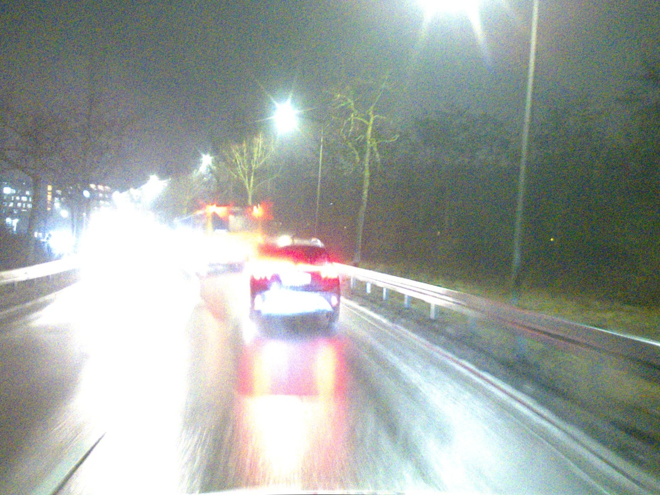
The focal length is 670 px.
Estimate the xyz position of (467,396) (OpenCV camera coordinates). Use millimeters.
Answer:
(1402, 1449, 6834)

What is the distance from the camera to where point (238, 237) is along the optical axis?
1191 inches

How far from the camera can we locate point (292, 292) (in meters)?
11.4

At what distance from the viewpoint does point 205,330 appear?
11.5 metres

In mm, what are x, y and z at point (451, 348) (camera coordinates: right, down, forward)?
(1696, 1346, 9312)

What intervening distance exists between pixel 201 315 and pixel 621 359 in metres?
9.72

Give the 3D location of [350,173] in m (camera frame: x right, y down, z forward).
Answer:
(0.72, -2.46, 23.30)

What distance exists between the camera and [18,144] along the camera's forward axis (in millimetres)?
20615

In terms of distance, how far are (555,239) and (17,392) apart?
109ft

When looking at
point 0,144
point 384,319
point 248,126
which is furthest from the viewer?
point 248,126

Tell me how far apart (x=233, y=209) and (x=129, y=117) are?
647 centimetres

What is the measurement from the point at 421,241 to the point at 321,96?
26851 mm

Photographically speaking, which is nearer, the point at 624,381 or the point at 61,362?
the point at 624,381

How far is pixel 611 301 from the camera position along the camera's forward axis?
66.3 ft

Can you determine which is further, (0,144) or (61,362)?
(0,144)

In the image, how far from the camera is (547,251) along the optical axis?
44.1m

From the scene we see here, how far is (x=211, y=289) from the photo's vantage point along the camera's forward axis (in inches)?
1174

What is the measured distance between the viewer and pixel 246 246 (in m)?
30.3

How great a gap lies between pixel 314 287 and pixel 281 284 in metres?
0.57

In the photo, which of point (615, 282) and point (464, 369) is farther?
point (615, 282)

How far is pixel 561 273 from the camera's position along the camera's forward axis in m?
28.6

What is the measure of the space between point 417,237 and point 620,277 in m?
26.6

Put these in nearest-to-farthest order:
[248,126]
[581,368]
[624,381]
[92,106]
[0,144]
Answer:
[624,381], [581,368], [0,144], [92,106], [248,126]
